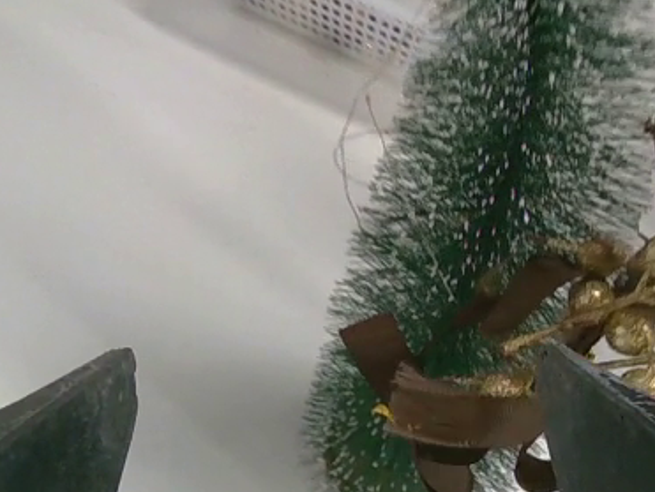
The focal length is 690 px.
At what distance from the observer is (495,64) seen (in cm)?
21.0

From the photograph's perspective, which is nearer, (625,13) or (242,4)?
(625,13)

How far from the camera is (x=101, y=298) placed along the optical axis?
493 millimetres

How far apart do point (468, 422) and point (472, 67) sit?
4.34 inches

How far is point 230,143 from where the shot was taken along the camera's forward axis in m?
0.571

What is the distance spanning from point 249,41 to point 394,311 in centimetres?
43.8

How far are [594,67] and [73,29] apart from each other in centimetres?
52.6

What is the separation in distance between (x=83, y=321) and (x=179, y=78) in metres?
0.232

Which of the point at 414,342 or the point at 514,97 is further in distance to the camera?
the point at 414,342

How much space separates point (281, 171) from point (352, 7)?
0.460ft

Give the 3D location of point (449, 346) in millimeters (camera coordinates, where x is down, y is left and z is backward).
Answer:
(35, -42, -237)

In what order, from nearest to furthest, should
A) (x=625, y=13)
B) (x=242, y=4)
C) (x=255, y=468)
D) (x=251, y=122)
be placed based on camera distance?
(x=625, y=13) → (x=255, y=468) → (x=251, y=122) → (x=242, y=4)

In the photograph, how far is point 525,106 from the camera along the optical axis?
8.31 inches

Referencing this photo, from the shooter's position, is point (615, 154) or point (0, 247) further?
point (0, 247)

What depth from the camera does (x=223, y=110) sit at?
587 millimetres

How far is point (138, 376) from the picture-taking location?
0.468 meters

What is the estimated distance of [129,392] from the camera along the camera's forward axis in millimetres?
145

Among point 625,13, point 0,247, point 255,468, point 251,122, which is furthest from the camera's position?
point 251,122

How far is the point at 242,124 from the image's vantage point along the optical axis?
1.909 ft

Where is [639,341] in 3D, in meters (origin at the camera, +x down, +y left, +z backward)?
(0.027, -0.089, -0.193)

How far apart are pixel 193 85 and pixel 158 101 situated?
0.110ft

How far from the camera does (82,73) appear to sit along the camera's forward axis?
0.590 m

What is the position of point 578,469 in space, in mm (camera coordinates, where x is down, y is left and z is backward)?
(40, -45, -121)
